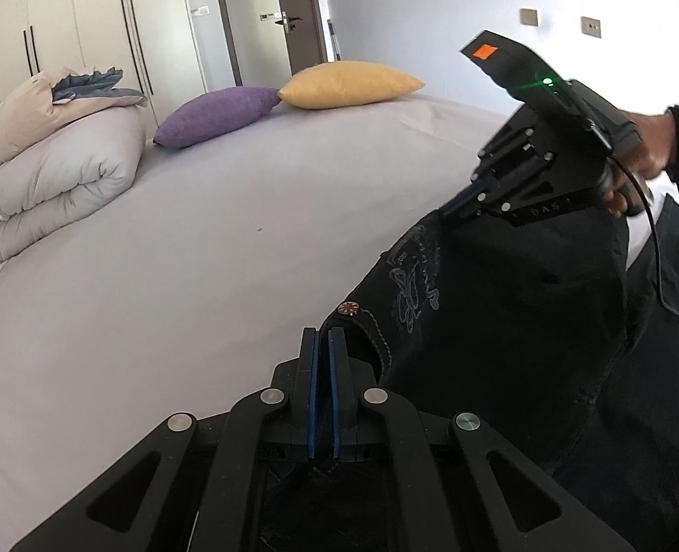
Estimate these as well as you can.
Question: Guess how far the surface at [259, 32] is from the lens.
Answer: It's 233.3 centimeters away.

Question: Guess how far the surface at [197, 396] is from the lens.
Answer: It's 20.7 centimeters away.

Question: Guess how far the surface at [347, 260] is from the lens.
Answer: It's 30.6 centimeters away.

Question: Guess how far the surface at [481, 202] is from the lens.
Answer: It's 17.8 centimeters away.

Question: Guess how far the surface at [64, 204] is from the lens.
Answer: It's 49.0 centimeters away.

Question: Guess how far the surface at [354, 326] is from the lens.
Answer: It's 12.2 centimeters away.

